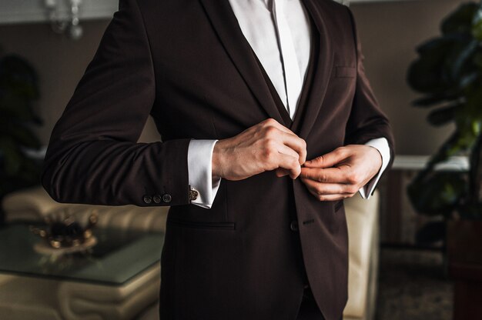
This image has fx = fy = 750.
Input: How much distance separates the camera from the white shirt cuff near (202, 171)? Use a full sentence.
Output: In this image, the depth of the white shirt cuff near (202, 171) is roughly 1.152 m.
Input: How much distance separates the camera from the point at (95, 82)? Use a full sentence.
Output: In this image, the depth of the point at (95, 82) is roughly 1.195 m.
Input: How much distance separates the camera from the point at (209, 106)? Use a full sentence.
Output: In this image, the depth of the point at (209, 106) is roughly 1.208 m.
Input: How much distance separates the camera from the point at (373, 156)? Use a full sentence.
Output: In this image, the depth of the point at (373, 156) is roughly 1.301 m.
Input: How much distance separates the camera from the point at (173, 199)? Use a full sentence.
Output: In this image, the depth of the point at (173, 199) is roughly 1.147 m.
